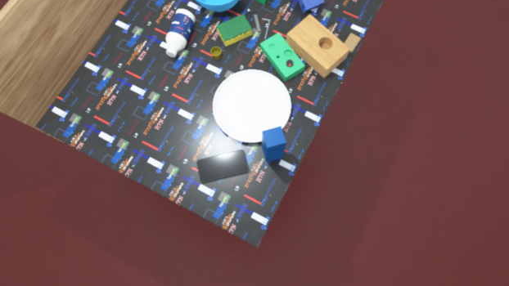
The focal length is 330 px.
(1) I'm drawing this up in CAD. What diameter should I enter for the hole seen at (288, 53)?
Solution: About 2.8 cm.
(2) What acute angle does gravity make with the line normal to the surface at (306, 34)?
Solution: About 0 degrees.
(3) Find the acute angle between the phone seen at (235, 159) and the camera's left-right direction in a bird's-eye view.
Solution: About 13 degrees.
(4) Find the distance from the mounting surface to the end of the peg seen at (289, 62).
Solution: About 0.9 cm.
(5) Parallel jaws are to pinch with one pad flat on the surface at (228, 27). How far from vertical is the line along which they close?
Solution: About 0 degrees.
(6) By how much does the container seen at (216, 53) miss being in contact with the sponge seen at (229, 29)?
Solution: About 2.4 cm.
